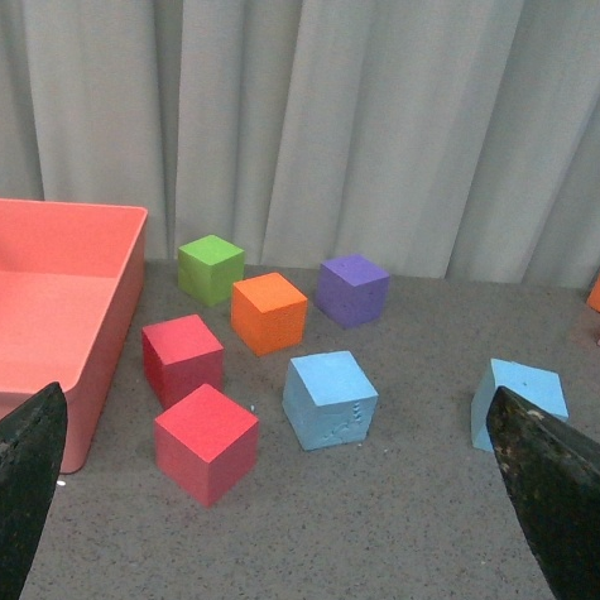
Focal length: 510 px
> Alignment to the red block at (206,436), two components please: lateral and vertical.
Left 0.025 m; down 0.206 m.
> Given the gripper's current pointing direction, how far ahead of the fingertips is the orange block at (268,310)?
0.377 m.
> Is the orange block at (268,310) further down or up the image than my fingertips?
Up.
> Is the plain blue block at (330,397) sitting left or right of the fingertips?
Right.
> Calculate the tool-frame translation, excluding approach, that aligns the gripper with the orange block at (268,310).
Right 0.034 m; down 0.196 m.
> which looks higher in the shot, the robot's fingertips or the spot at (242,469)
The robot's fingertips.
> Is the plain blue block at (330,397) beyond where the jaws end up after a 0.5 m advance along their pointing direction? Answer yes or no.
No.
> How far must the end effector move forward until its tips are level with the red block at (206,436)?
0.204 m.
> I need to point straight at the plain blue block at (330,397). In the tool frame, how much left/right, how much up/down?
Right 0.077 m; down 0.207 m.
